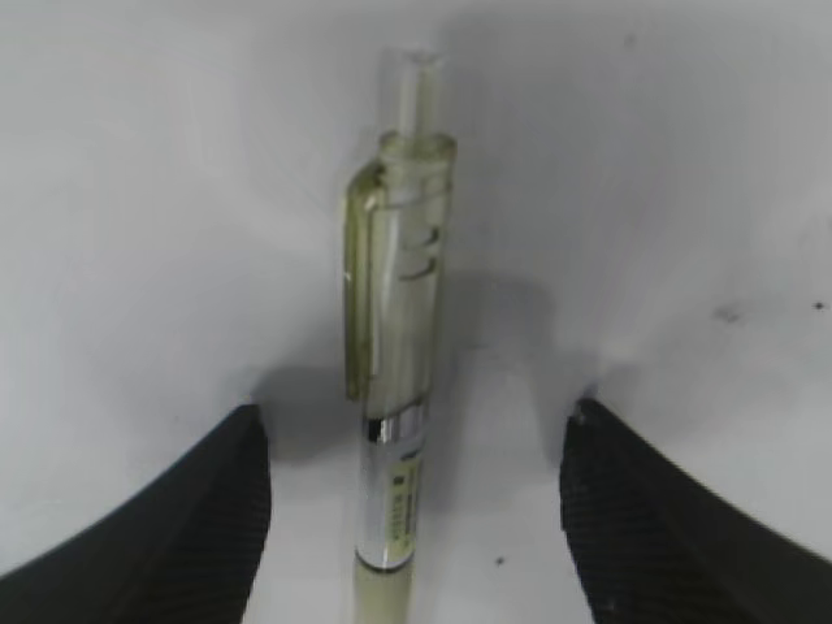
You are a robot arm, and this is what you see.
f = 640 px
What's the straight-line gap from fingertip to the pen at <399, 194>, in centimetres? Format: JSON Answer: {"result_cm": 5.0}
